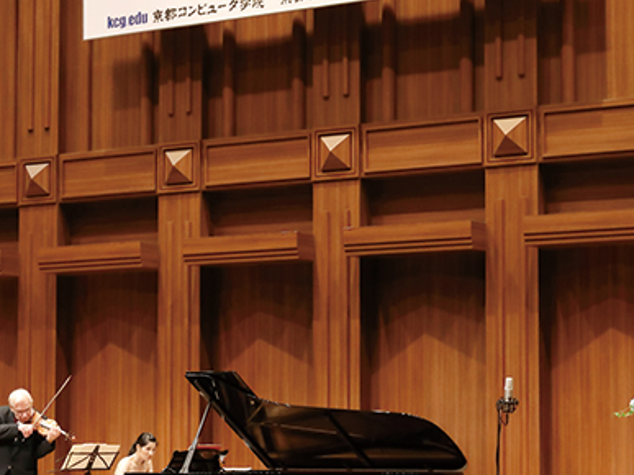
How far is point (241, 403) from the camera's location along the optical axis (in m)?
7.63

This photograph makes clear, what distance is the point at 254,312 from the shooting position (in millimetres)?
9711

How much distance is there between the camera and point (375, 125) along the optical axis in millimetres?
9204

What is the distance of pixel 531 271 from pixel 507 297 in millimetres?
246

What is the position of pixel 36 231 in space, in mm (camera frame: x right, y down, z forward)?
(-2251, -43, 10380)

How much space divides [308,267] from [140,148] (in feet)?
5.50

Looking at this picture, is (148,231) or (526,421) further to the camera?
(148,231)

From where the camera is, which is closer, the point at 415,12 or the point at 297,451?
the point at 297,451

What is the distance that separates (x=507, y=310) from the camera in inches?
341

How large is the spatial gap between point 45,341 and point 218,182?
76.2 inches

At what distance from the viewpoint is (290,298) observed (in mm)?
9600

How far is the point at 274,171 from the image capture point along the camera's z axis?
31.2 feet

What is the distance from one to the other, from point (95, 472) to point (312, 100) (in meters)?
3.37

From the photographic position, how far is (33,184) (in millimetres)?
10401

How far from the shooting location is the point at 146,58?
10247mm

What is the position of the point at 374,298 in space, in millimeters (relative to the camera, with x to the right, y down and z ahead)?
(419, 449, 9341)

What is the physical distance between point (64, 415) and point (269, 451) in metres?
2.85

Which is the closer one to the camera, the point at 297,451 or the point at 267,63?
the point at 297,451

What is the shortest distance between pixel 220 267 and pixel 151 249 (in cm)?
54

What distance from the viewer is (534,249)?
8611 millimetres

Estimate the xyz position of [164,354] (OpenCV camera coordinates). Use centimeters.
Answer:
(-115, 88, 966)
